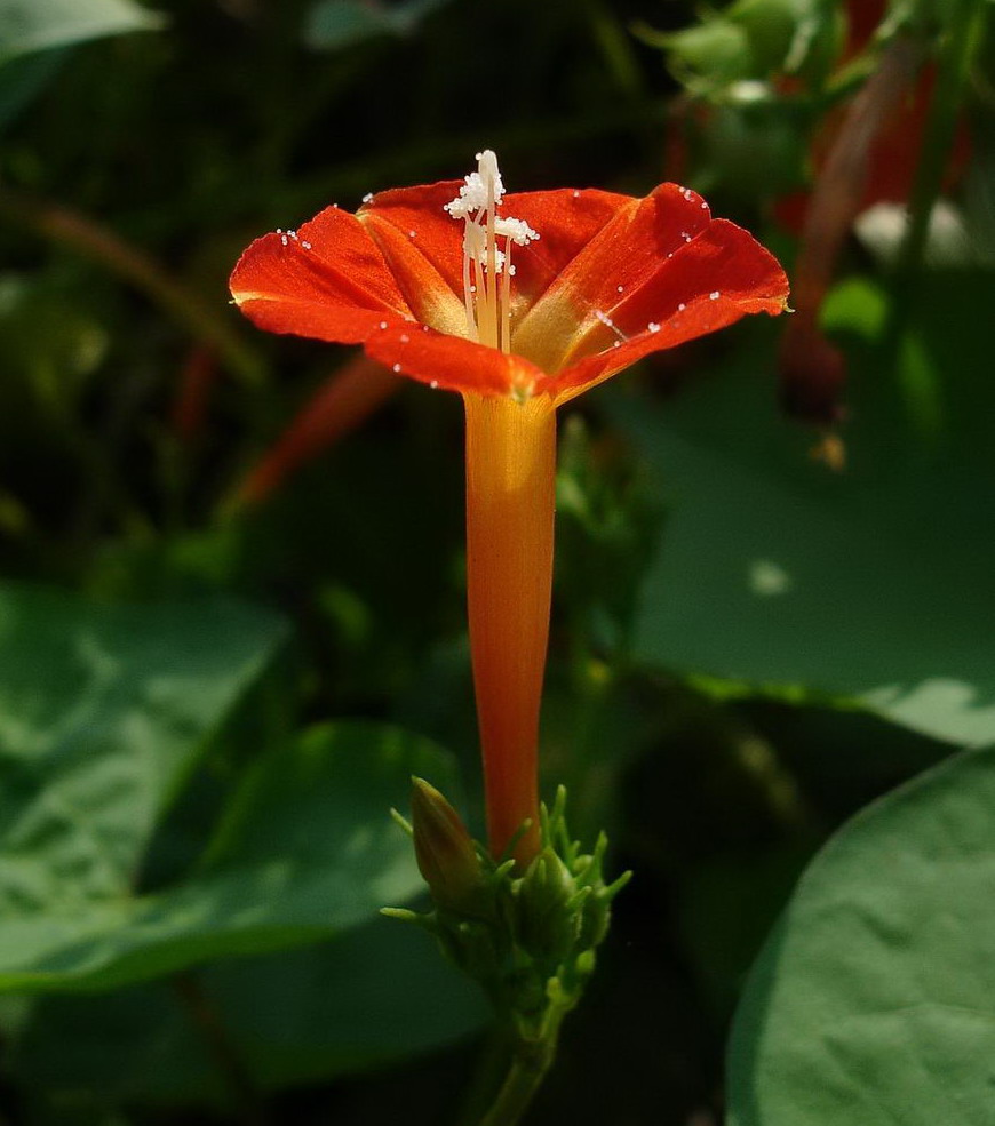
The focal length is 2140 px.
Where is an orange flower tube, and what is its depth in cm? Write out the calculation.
Location: (508, 597)
Edge pixels: (508, 398), (522, 861)
Apparent size = sqrt((522 - 508)^2 + (861 - 398)^2) = 463 px
Physical size ≈ 2.6 cm
Distance from the camera = focal length * physical size / apparent size = 2140 * 2.6 / 463 = 12.0 cm
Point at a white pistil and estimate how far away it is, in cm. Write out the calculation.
Location: (486, 252)
Edge pixels: (484, 151), (493, 345)
Apparent size = sqrt((493 - 484)^2 + (345 - 151)^2) = 194 px
Physical size ≈ 1.1 cm
Distance from the camera = focal length * physical size / apparent size = 2140 * 1.1 / 194 = 12.1 cm
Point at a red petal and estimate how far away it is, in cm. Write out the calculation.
Location: (681, 304)
Edge pixels: (536, 389), (767, 252)
Apparent size = sqrt((767 - 536)^2 + (389 - 252)^2) = 269 px
Physical size ≈ 1.4 cm
Distance from the camera = focal length * physical size / apparent size = 2140 * 1.4 / 269 = 11.1 cm
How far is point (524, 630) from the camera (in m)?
0.119
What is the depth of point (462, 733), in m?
0.180
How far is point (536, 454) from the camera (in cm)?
11.8
